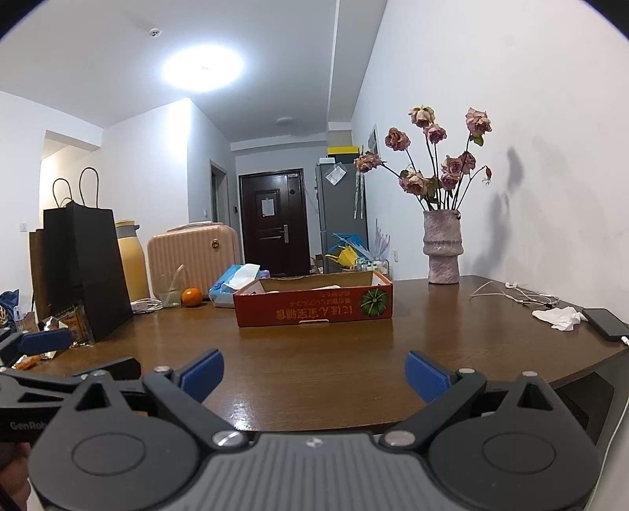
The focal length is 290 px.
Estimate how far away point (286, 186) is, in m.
5.055
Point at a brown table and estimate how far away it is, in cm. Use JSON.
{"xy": [315, 354], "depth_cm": 44.1}
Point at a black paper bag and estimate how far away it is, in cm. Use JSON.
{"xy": [85, 267], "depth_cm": 50.7}
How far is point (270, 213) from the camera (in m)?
5.122
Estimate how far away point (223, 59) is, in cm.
211.1
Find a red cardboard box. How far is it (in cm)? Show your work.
Pixel: (315, 307)
Endpoints: (234, 303), (393, 293)
Apparent size = sqrt((393 - 234)**2 + (303 - 293)**2) = 159 px
True size ~ 32.6 cm
Depth = focal length * true size / apparent size = 290 * 32.6 / 159 = 59.5 cm
